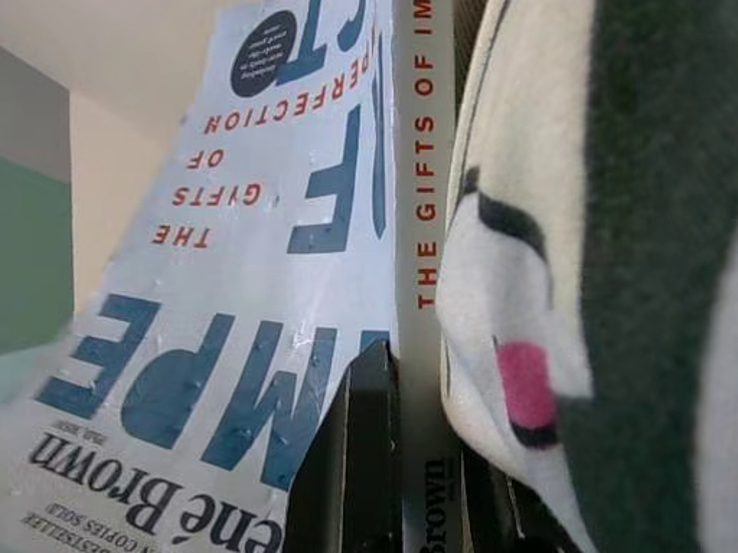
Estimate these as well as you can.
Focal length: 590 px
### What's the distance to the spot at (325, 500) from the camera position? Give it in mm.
69 mm.

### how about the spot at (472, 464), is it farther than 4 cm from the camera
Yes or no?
Yes.

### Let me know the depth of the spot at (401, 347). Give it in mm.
92 mm.

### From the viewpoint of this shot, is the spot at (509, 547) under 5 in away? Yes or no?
Yes.

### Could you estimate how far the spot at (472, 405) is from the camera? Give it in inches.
2.9 in.

